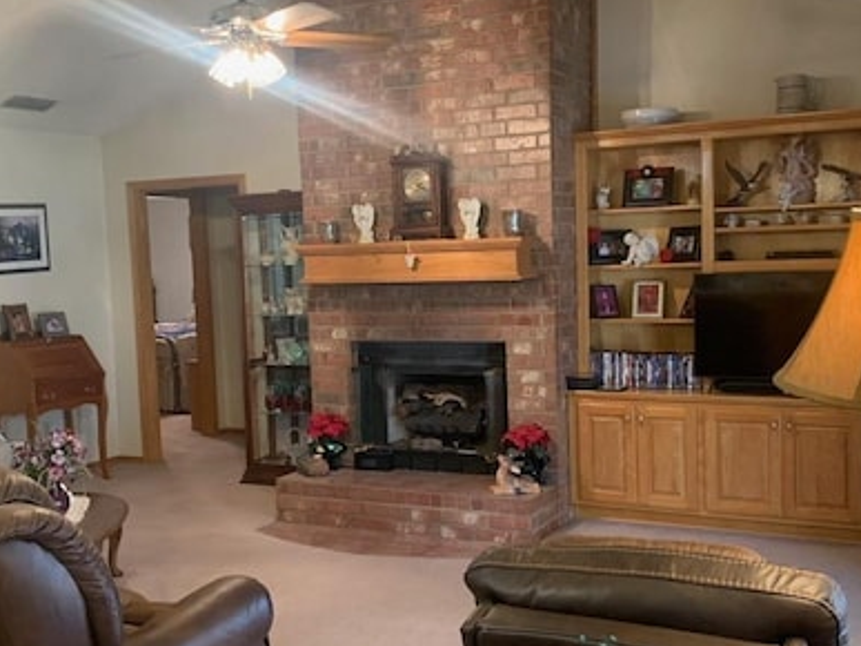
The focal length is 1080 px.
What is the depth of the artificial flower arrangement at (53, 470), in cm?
428.5
